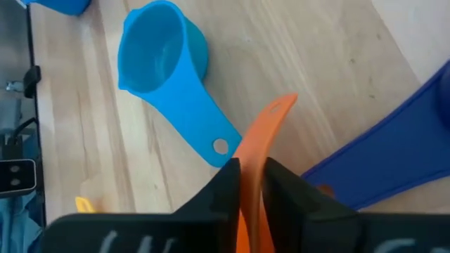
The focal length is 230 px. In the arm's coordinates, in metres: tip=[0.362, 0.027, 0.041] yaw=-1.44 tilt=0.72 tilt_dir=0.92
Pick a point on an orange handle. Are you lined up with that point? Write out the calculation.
Orange handle: pixel (255, 242)
Going straight down, the gripper lands at: (279, 164)
Error right in the image: about 0.014 m (measured parallel to the ground, though from here the point appears left of the landing spot)
Error up in the image: about -0.025 m
Image right, in the arm's axes = (cos(yaw), sin(yaw)) = (cos(-1.44), sin(-1.44)) = (0.130, -0.991)
Image up, in the arm's axes = (-sin(yaw), cos(yaw)) = (0.991, 0.130)
Move = error right * image right + error up * image up = 0.014 * (0.130, -0.991) + (-0.025) * (0.991, 0.130) = (-0.023, -0.017) m
New position = tip + move = (0.362, 0.027) + (-0.023, -0.017) = (0.339, 0.010) m
Distance to move = sqrt((-0.023)^2 + (-0.017)^2) = 0.029 m
Lined up (within 0.02 m)? 0.029 >= 0.02, so no
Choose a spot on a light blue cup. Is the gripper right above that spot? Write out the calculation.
Light blue cup: pixel (163, 49)
Going straight down, the gripper lands at: (279, 164)
Error right in the image: about -0.098 m
Error up in the image: about 0.100 m
Image right, in the arm's axes = (cos(yaw), sin(yaw)) = (cos(-1.44), sin(-1.44)) = (0.130, -0.991)
Image up, in the arm's axes = (-sin(yaw), cos(yaw)) = (0.991, 0.130)
Move = error right * image right + error up * image up = -0.098 * (0.130, -0.991) + 0.100 * (0.991, 0.130) = (0.086, 0.110) m
New position = tip + move = (0.362, 0.027) + (0.086, 0.110) = (0.448, 0.137) m
Distance to move = sqrt(0.086^2 + 0.110^2) = 0.140 m
Lined up (within 0.02 m)? 0.140 >= 0.02, so no
